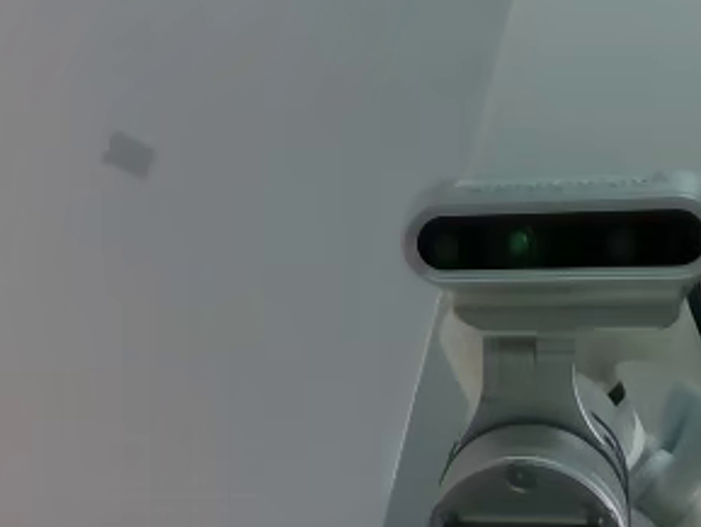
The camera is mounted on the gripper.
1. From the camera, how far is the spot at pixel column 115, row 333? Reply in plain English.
Along the camera's viewing axis, the spot at pixel column 115, row 333 is 87.0 cm out.
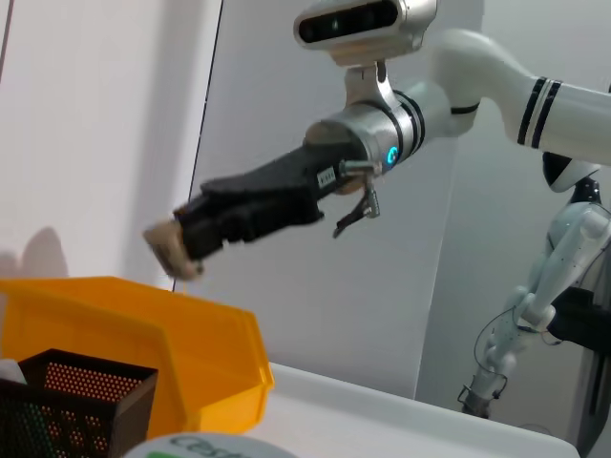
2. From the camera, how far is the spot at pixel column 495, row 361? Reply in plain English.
Along the camera's viewing axis, the spot at pixel column 495, row 361 is 178.9 cm out.
